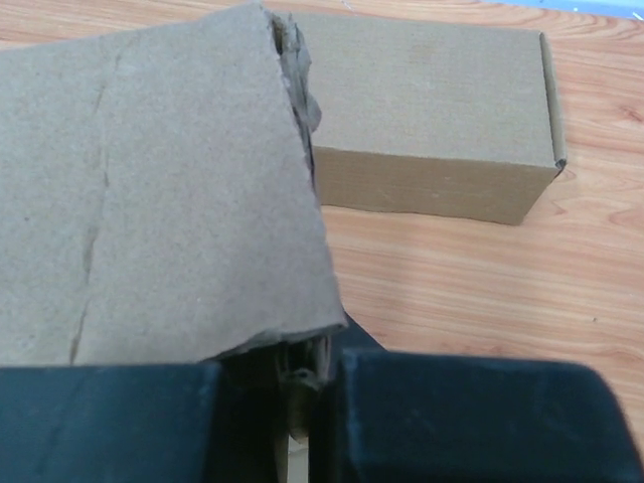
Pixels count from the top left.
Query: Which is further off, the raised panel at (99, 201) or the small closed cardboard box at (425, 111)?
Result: When the raised panel at (99, 201) and the small closed cardboard box at (425, 111) are compared by camera distance, the farther is the small closed cardboard box.
